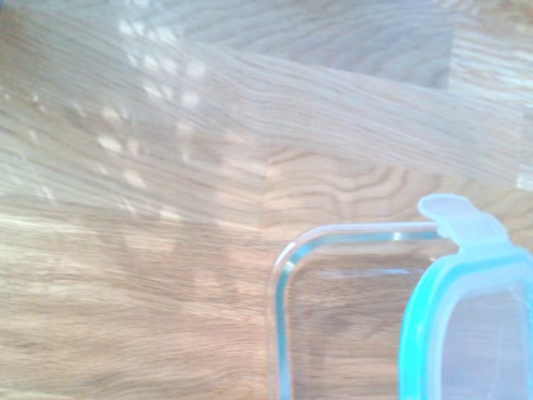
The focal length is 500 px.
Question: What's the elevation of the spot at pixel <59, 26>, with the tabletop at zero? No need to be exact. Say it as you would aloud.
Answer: zero millimetres

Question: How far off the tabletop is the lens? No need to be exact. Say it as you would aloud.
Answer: two hundred seventy-eight millimetres

